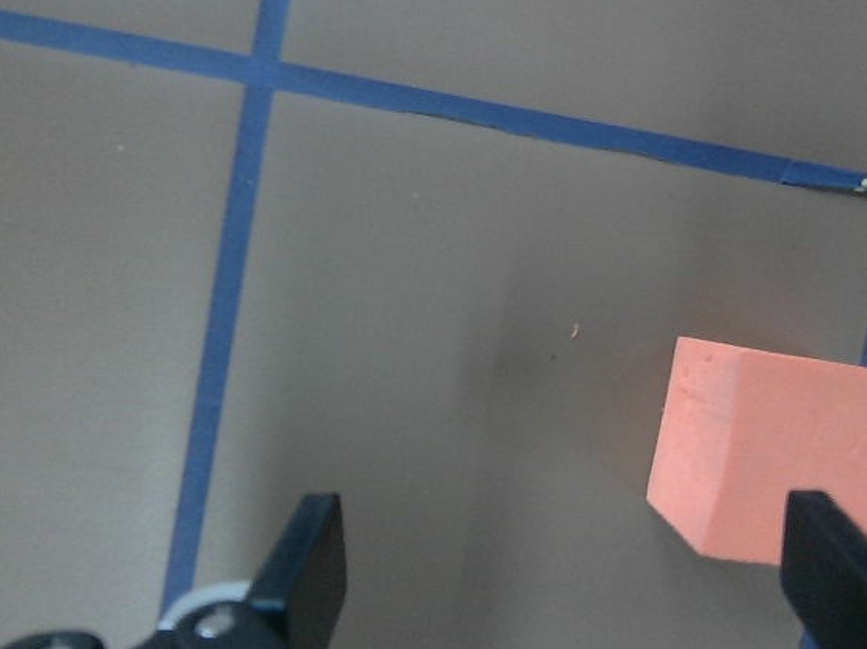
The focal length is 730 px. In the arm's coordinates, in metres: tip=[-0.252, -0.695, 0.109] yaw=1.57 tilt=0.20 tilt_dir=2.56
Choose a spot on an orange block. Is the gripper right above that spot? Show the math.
Orange block: at (762, 425)
Where the gripper would land: (512, 431)
Error right in the image ≈ 0.070 m
Error up in the image ≈ 0.009 m
Image right, in the arm's axes = (cos(yaw), sin(yaw)) = (cos(1.57), sin(1.57)) = (0.001, 1.000)
Image up, in the arm's axes = (-sin(yaw), cos(yaw)) = (-1.000, 0.001)
Move = error right · image right + error up · image up = 0.070 · (0.001, 1.000) + 0.009 · (-1.000, 0.001) = (-0.009, 0.070) m
Goal = tip + move = (-0.252, -0.695) + (-0.009, 0.070) = (-0.261, -0.625) m
Length of the move = √((-0.009)² + 0.070²) = 0.071 m
Lined up (within 0.02 m)? 0.071 ≥ 0.02, so no
